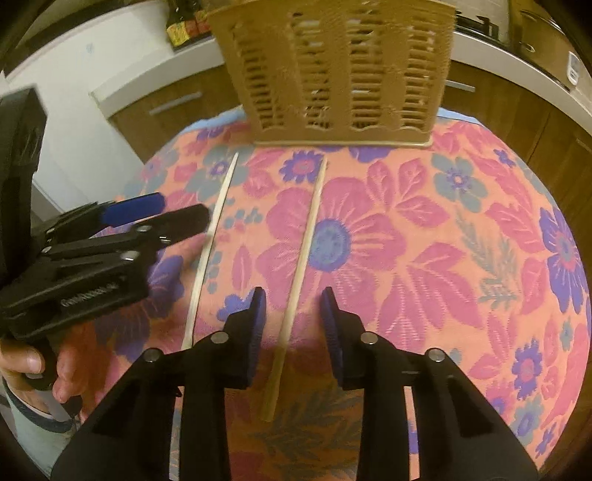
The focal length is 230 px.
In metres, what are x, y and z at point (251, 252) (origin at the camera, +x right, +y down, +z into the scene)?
(-0.031, 0.008, 0.157)

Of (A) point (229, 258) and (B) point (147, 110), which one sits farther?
(B) point (147, 110)

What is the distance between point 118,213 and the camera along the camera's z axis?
0.136 m

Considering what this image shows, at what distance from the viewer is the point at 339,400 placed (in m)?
0.102

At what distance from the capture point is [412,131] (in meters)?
0.172

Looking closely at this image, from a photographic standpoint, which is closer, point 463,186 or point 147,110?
point 463,186

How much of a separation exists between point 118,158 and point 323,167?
0.558 metres

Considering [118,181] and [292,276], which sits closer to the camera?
[292,276]

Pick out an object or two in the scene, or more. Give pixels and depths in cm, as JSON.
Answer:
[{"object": "darker chopstick", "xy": [302, 255], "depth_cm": 14.9}, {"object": "slatted tan utensil basket", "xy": [333, 70], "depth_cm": 13.3}, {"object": "round worktop", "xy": [481, 229], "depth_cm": 13.2}]

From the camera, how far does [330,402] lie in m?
0.102

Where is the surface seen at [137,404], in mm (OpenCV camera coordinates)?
(-48, 50, 42)

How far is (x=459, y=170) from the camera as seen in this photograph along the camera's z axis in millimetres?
162

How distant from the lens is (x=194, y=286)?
0.150 m

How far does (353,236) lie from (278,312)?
0.230ft

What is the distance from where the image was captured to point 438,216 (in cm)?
14.5

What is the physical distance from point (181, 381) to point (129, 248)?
6.4 cm

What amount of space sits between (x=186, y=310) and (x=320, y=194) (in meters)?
0.132

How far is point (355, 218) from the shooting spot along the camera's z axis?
156 mm
